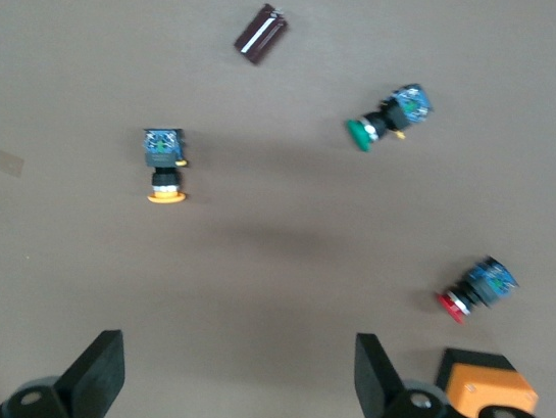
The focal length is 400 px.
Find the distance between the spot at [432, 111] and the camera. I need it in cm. The spot at [432, 111] sits 41.3 centimeters from the camera.
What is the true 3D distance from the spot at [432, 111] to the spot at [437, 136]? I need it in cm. Measured point to point, the spot at [432, 111] and the spot at [437, 136] are 2.7 centimeters apart.
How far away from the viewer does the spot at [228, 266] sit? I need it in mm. The depth of the spot at [228, 266] is 472 millimeters.
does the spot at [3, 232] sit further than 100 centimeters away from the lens No
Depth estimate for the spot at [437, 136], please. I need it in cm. The depth of the spot at [437, 136] is 42.1 centimeters.
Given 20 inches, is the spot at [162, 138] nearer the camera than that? Yes
